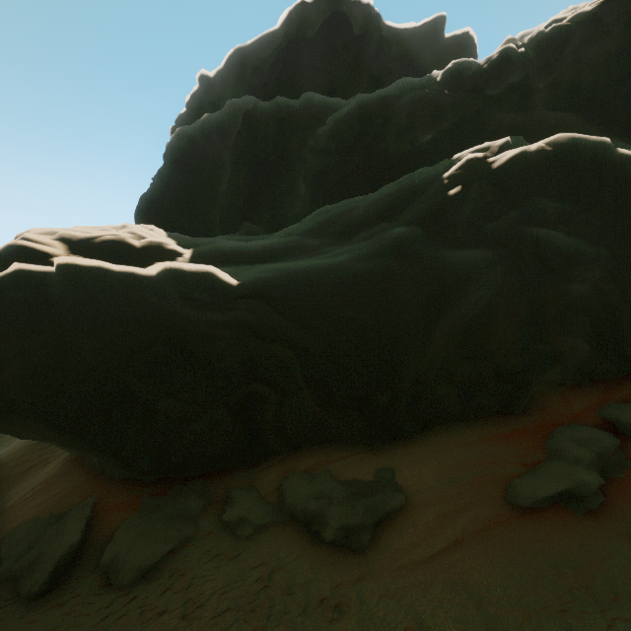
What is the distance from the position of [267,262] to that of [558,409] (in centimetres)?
1100

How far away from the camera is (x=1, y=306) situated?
30.0 feet

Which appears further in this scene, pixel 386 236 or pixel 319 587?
pixel 386 236

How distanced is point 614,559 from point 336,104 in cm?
3354

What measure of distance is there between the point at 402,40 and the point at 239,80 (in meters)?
23.1

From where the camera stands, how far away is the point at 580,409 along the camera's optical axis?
1005cm

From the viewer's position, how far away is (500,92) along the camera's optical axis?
62.4 feet

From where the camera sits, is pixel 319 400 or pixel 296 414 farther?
pixel 296 414

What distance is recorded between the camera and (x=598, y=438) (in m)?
9.00

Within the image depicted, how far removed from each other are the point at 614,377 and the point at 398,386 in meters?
8.09

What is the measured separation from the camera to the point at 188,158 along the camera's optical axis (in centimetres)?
2655

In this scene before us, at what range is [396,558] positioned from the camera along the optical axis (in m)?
7.12

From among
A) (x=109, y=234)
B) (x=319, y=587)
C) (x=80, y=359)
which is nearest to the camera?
(x=319, y=587)

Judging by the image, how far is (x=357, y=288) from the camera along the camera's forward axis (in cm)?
828

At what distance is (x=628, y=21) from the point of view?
1725 centimetres

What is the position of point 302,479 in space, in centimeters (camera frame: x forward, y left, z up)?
(974, 41, -507)

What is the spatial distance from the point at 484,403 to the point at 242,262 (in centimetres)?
969

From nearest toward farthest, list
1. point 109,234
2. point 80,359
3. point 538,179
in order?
point 80,359 < point 538,179 < point 109,234

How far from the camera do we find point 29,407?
378 inches

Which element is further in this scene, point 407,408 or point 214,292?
point 407,408

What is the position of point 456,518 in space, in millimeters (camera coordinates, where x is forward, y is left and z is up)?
(7445, -3339, -4781)

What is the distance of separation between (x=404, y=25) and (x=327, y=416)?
5623cm

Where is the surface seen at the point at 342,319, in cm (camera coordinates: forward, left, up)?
(872, -75, -12)
